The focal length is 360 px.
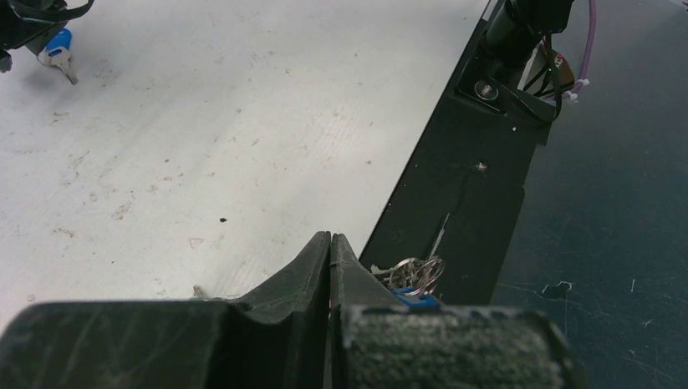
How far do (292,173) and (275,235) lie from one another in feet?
0.230

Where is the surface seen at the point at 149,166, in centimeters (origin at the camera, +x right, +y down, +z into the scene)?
(-20.0, -2.9, 36.9)

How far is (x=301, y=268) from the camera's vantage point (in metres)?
0.101

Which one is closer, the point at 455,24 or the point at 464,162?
the point at 464,162

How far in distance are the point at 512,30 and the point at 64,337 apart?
0.493 meters

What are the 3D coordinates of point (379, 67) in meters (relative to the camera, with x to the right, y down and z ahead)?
(0.045, -0.158, 0.450)

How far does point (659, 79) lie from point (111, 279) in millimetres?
710

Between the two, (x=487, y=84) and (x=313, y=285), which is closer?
(x=313, y=285)

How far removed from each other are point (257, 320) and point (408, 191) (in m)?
0.359

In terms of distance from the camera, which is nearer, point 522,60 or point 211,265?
point 211,265

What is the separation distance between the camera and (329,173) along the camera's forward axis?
0.388 meters

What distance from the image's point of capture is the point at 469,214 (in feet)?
1.267

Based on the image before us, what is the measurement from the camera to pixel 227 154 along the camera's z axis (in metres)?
0.384

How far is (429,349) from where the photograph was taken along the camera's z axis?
1.21 inches

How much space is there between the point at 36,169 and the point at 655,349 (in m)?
0.641

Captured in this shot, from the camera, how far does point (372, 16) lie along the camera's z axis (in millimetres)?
482

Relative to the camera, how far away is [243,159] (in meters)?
0.384

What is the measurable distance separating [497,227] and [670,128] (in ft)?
0.981

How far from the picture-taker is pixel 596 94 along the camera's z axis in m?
0.472

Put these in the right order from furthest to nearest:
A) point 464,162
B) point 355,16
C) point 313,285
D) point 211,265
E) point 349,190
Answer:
point 355,16, point 464,162, point 349,190, point 211,265, point 313,285

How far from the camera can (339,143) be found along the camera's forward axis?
403 millimetres

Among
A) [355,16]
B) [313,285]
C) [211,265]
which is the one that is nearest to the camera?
[313,285]

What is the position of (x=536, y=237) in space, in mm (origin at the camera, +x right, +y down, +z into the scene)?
(206, 46, 386)
